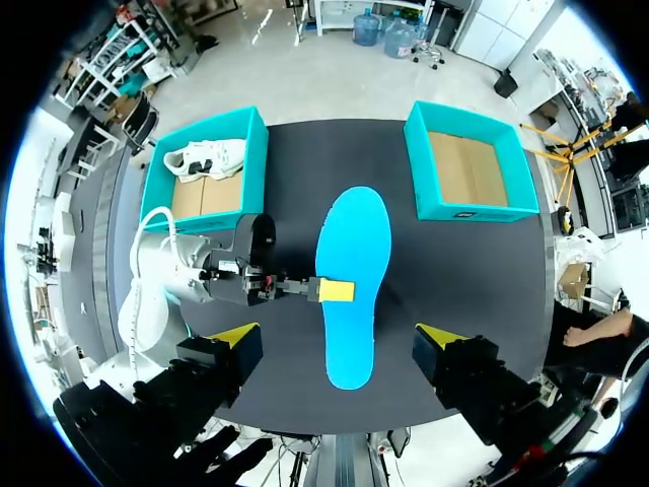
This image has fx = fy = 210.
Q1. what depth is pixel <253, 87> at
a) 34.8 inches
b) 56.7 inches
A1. b

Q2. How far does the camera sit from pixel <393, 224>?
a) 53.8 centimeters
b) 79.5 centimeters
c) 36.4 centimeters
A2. a

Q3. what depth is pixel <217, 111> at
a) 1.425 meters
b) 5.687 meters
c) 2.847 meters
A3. a

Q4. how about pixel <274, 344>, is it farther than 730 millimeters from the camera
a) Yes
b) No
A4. b

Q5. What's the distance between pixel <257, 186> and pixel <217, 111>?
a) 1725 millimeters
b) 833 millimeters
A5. a

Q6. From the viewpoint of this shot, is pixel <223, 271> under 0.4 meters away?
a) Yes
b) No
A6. a

